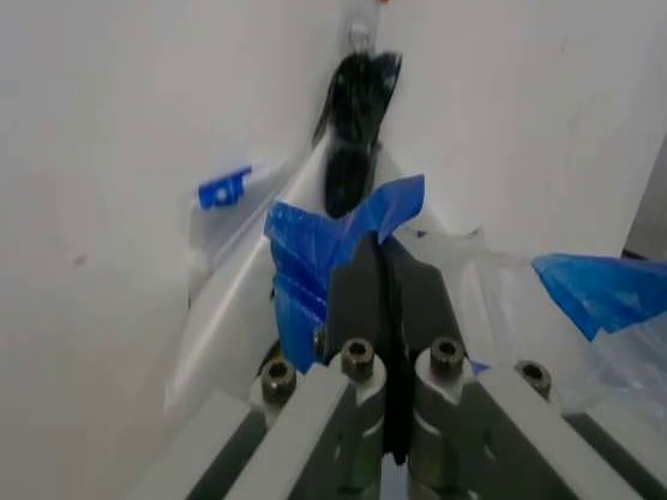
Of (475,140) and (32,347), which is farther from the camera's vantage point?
(475,140)

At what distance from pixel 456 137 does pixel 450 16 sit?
3.90 inches

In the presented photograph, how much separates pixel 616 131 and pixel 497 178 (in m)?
0.200

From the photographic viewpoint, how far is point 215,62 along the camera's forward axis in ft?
1.149

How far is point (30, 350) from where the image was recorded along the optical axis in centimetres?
37.3

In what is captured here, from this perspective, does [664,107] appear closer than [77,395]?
No

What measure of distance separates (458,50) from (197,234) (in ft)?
1.021

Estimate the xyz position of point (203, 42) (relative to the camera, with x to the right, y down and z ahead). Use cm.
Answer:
(-11.3, -13.6, 34.3)

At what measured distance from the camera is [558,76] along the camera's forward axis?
47.2cm

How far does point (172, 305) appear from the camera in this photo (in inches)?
15.84

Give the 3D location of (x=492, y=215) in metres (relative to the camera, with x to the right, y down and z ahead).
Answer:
(0.208, -0.034, 0.503)

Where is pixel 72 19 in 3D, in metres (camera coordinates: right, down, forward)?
(-0.205, -0.136, 0.310)

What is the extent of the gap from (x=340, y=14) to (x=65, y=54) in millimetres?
234

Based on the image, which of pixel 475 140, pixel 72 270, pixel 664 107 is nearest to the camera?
pixel 72 270

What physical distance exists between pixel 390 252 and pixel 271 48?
287 millimetres

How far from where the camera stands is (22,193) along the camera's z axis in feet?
1.096

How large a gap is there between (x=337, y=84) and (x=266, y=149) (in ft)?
0.274

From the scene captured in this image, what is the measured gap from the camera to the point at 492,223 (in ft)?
1.663

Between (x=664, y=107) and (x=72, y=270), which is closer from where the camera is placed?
(x=72, y=270)

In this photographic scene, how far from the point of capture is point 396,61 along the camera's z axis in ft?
1.293

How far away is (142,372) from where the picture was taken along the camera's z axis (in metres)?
0.414

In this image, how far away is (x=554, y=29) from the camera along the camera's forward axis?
45.1cm

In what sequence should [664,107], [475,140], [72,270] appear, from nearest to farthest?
[72,270] < [475,140] < [664,107]
